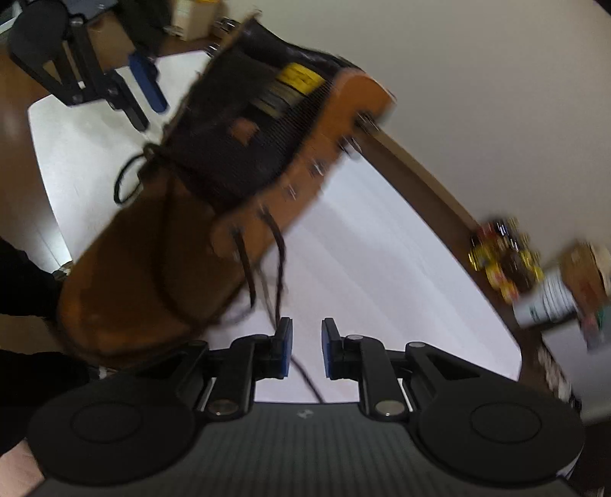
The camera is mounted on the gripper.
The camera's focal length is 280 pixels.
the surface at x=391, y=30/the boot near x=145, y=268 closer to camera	boot near x=145, y=268
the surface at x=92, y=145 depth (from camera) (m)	0.218
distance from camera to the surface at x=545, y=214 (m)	1.268
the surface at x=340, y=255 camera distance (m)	0.303
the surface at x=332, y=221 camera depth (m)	0.323
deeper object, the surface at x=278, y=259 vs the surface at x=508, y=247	surface at x=508, y=247
